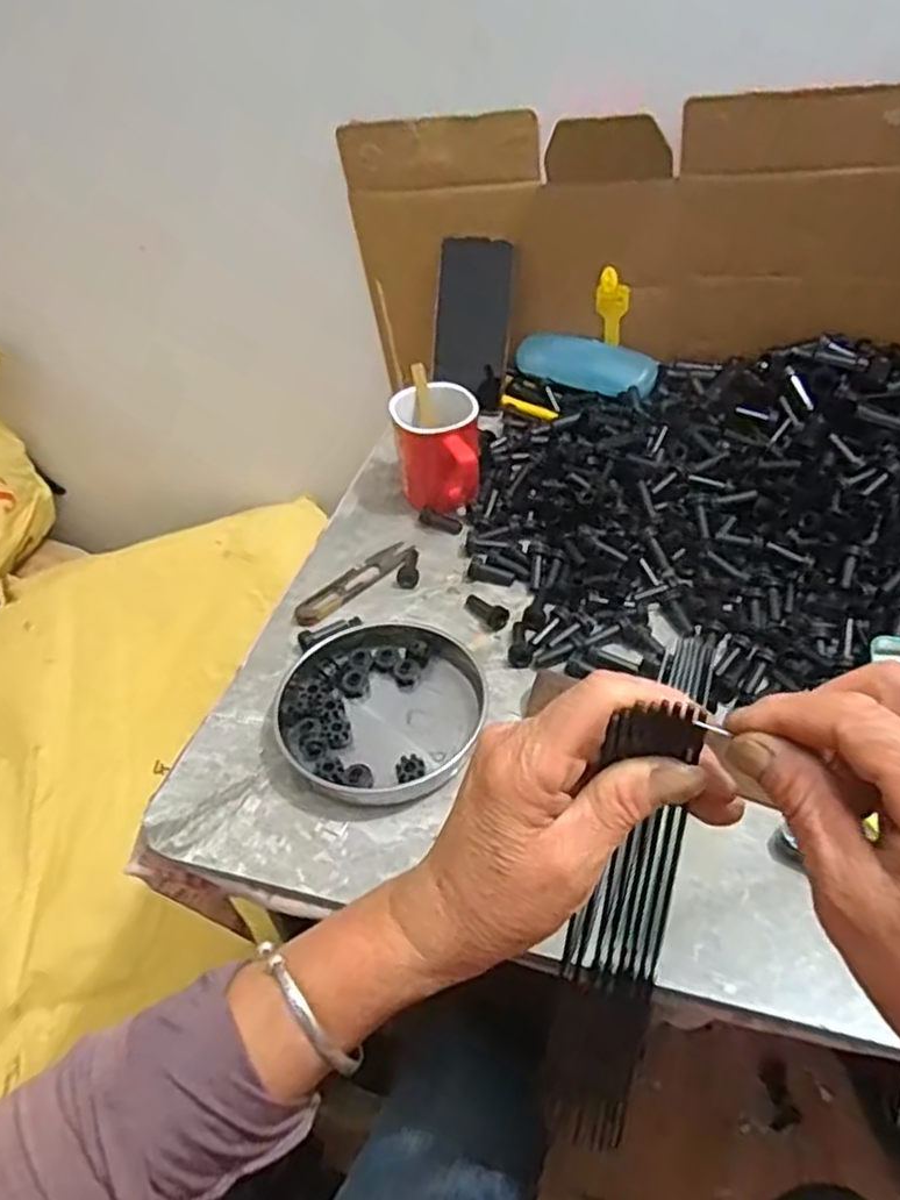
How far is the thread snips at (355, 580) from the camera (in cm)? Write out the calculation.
Opposite edges: (294, 622), (412, 544)
True span: about 11.5 cm
Span in pixels = sqrt((412 - 294)^2 + (622 - 544)^2) = 141 px
Focal length: about 780 px
Depth = focal length * true span / span in pixels = 780 * 11.5 / 141 = 63.6 cm
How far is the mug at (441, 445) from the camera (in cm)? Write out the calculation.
Opposite edges: (434, 381), (434, 513)
True span: about 11.3 cm
Span in pixels = 513 - 381 = 132 px
Depth = focal length * true span / span in pixels = 780 * 11.3 / 132 = 66.8 cm
